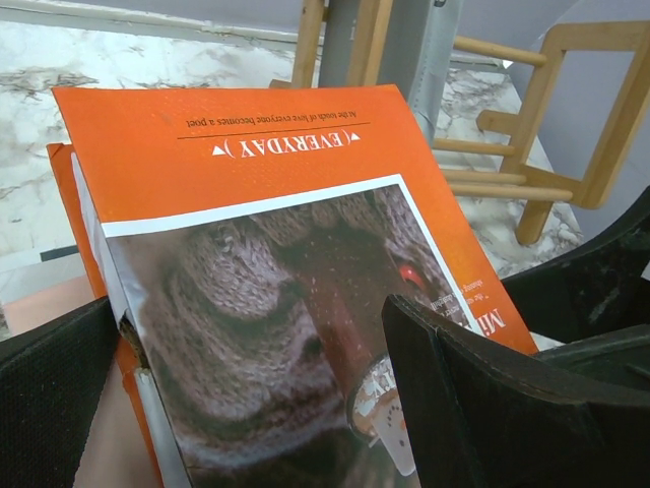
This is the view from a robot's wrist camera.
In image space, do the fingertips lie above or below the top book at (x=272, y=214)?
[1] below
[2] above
[1] below
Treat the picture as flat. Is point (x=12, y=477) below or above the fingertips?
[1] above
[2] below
[2] below
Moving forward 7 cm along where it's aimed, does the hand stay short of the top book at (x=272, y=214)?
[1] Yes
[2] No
[2] No
